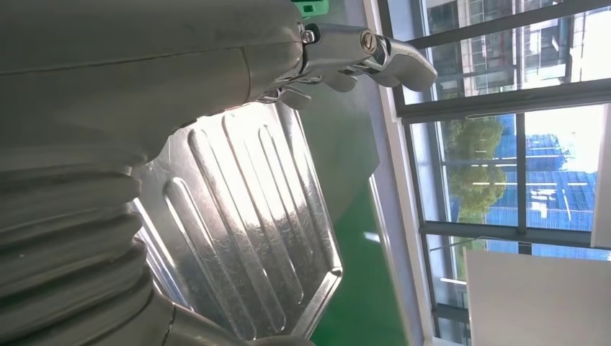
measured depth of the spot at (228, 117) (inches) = 11.4
